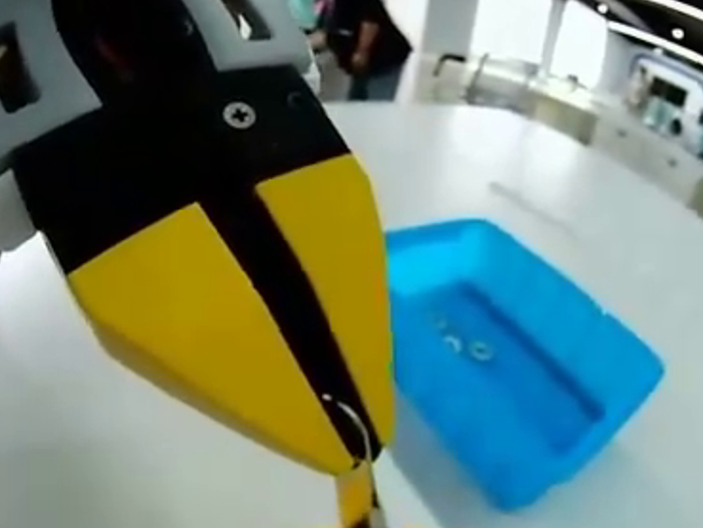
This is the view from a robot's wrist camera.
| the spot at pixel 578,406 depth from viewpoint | 214 mm. |
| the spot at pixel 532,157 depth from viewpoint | 678 mm. |
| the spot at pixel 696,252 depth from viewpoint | 481 mm. |
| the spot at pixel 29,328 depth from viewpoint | 229 mm. |
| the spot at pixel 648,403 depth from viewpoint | 224 mm. |
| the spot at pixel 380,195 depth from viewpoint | 436 mm. |
